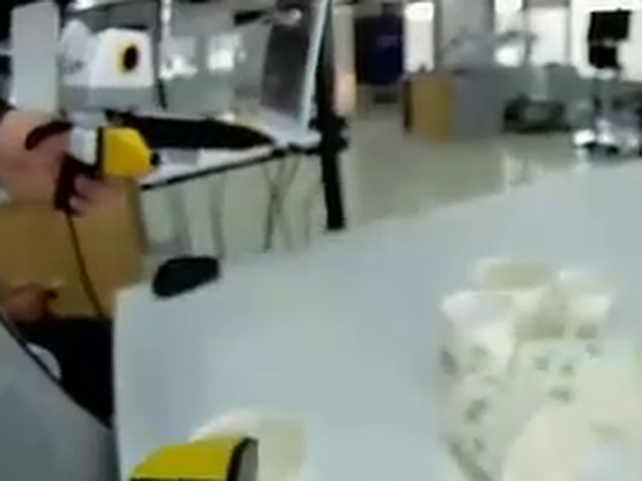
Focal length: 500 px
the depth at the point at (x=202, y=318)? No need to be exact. 57 centimetres
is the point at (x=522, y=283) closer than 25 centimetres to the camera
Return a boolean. false
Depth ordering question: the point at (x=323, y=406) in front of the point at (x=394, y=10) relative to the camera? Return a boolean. true
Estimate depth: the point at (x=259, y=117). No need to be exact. 92 centimetres
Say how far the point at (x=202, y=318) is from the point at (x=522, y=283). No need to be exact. 36 centimetres
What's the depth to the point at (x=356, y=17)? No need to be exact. 563 centimetres
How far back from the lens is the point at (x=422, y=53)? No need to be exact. 550 centimetres
